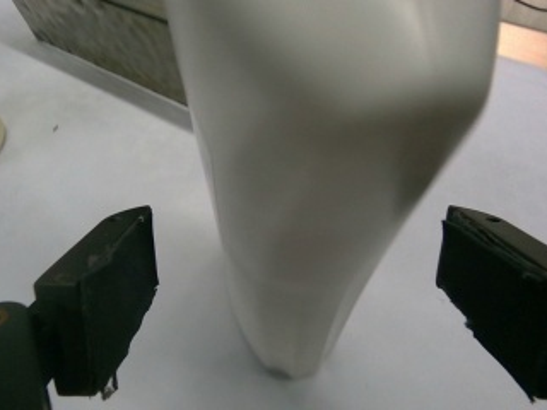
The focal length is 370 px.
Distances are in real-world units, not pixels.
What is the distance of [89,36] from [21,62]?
0.317 ft

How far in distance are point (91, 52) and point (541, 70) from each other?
39.5 cm

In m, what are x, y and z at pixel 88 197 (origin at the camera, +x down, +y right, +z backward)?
(-0.005, -0.132, -0.261)

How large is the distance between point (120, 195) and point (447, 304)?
224 mm

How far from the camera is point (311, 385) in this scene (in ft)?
0.64

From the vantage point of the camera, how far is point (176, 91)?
0.30m

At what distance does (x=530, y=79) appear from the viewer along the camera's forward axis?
323mm

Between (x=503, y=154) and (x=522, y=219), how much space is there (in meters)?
0.06

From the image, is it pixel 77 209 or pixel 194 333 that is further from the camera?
pixel 77 209

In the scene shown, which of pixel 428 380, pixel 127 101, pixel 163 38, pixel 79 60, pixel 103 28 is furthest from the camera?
pixel 79 60

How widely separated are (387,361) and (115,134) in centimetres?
25.3

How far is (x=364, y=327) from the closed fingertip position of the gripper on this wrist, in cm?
12.6

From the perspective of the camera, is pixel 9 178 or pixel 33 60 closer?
pixel 9 178

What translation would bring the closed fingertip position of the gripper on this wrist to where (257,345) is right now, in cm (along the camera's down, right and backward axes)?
(6.7, -1.5, -8.1)

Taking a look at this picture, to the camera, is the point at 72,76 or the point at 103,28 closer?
the point at 103,28

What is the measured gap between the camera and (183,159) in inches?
10.96

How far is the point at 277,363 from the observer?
19.2cm

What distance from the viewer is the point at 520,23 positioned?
146.3 centimetres

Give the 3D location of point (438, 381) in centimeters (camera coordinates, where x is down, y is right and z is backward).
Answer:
(9.3, 8.6, -19.6)

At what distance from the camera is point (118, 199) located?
0.854ft

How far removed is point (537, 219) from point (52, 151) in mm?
353

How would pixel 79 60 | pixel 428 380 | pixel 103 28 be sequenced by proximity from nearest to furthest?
pixel 428 380
pixel 103 28
pixel 79 60

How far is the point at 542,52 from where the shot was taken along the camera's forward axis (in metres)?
0.37

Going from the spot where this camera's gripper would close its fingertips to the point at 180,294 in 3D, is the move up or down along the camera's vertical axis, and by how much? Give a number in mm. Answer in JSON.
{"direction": "down", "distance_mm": 48}

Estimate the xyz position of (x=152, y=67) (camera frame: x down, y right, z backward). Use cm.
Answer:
(-10.8, -9.5, -28.9)

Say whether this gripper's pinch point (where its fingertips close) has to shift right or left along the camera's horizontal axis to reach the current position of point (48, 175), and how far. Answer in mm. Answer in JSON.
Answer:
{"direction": "left", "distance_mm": 174}

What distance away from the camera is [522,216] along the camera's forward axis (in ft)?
0.82
